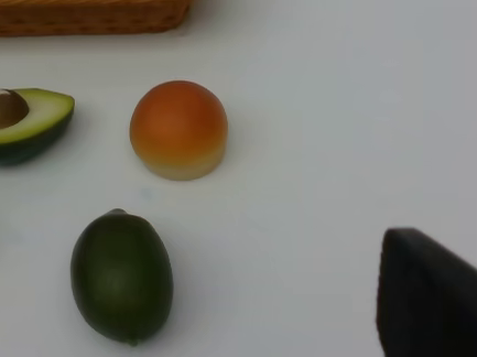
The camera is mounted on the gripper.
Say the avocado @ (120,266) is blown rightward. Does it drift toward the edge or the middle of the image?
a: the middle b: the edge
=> a
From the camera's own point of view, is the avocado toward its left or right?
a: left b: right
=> a
